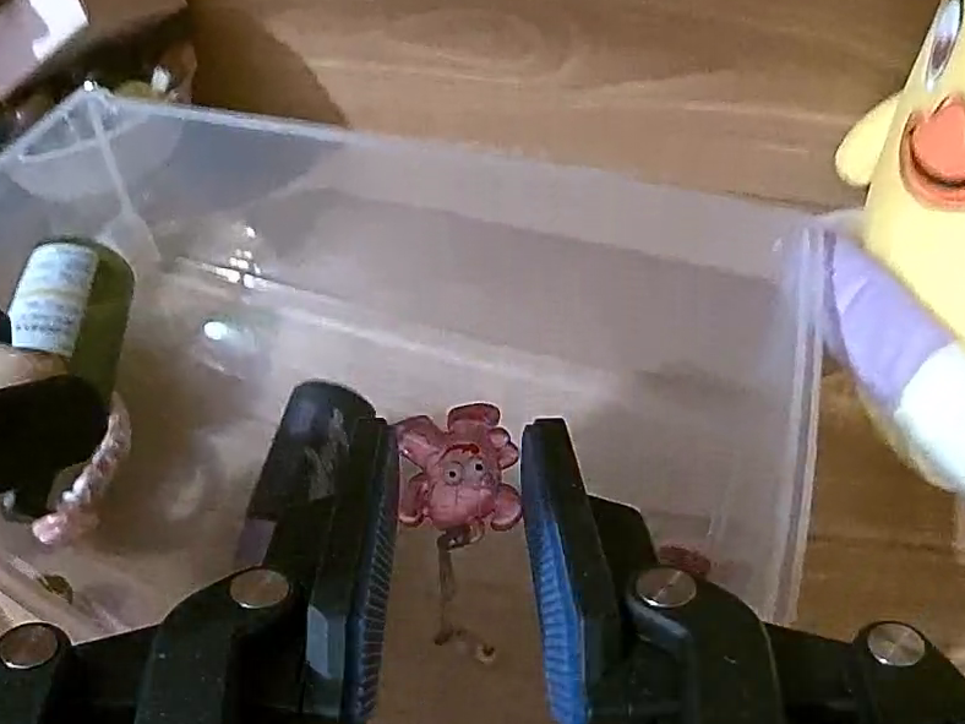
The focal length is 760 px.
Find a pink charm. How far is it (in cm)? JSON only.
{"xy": [461, 493], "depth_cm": 11.9}
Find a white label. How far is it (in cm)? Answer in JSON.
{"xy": [52, 293], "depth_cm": 21.4}
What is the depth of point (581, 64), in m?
0.298
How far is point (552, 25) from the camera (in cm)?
29.1
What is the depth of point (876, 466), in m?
0.207
